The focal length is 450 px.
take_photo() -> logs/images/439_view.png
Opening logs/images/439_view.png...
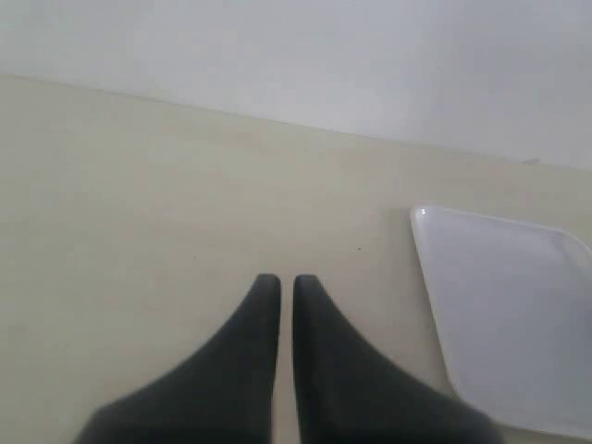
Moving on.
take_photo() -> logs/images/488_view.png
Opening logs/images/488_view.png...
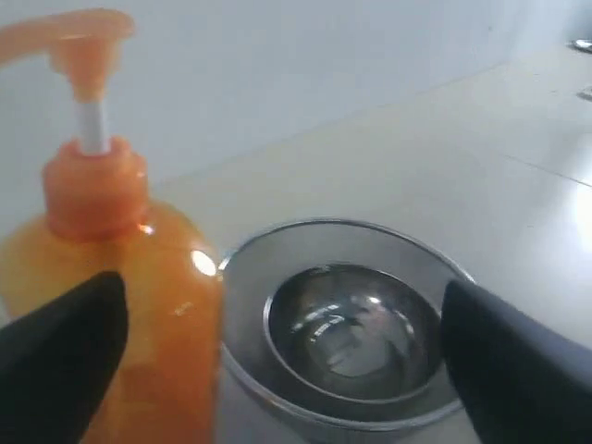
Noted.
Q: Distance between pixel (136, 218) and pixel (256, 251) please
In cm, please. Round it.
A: 28
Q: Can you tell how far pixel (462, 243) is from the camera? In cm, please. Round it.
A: 54
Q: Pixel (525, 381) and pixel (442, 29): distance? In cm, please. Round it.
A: 92
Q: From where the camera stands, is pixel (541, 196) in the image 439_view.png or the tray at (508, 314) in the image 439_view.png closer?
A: tray at (508, 314) in the image 439_view.png
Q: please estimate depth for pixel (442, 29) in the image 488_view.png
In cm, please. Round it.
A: 88
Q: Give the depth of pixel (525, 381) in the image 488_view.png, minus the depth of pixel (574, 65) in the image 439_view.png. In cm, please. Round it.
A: -46
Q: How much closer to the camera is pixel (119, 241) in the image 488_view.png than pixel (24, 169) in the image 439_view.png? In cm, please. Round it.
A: 28
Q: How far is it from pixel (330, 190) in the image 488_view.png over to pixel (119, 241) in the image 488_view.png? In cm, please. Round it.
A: 47
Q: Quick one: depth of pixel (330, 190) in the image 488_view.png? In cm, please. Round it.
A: 63
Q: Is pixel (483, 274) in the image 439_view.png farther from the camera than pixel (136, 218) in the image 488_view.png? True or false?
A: true
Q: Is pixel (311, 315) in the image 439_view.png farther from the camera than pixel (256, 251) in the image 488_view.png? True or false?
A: false
